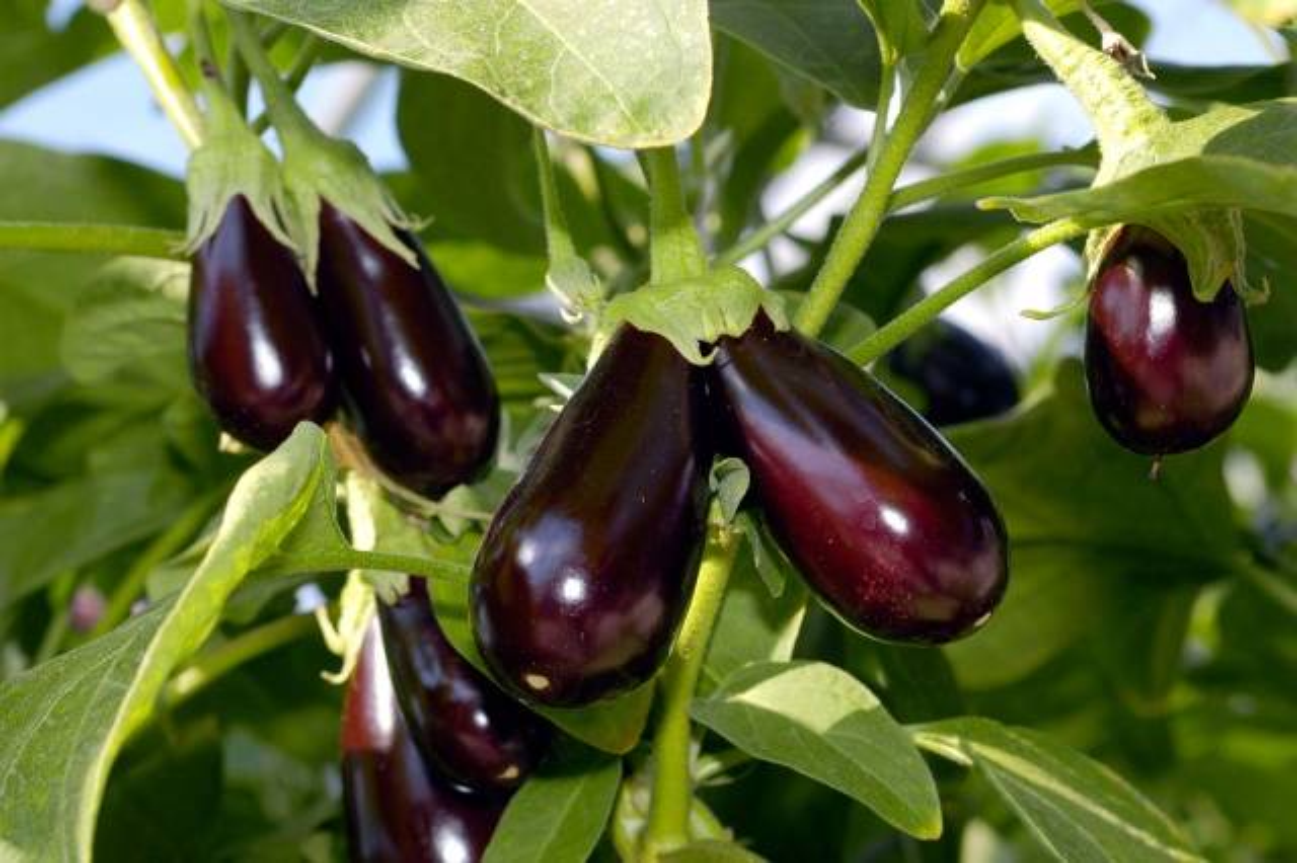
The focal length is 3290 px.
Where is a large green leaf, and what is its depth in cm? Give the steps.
Pixel: (825, 736)
Edges: (726, 679), (939, 803)
Span in the image = √((939 - 726)² + (803 - 679)²) = 246 px
Real span ≈ 8.2 cm
Depth = focal length × real span / span in the image = 3290 × 8.2 / 246 = 109.7 cm
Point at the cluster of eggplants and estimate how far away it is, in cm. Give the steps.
Pixel: (651, 495)
Edges: (481, 552), (967, 471)
Span in the image = √((967 - 481)² + (552 - 471)²) = 493 px
Real span ≈ 15.2 cm
Depth = focal length × real span / span in the image = 3290 × 15.2 / 493 = 101.4 cm
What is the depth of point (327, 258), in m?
1.23
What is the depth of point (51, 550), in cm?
159.0
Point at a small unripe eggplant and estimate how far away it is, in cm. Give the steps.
Pixel: (598, 533)
Edges: (542, 699), (663, 339)
Span in the image = √((663 - 542)² + (699 - 339)²) = 380 px
Real span ≈ 11.6 cm
Depth = focal length × real span / span in the image = 3290 × 11.6 / 380 = 100.4 cm
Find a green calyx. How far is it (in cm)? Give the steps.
Pixel: (696, 310)
Edges: (600, 319), (783, 302)
Span in the image = √((783 - 600)² + (319 - 302)²) = 184 px
Real span ≈ 5.9 cm
Depth = focal length × real span / span in the image = 3290 × 5.9 / 184 = 105.5 cm
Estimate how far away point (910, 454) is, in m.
1.02
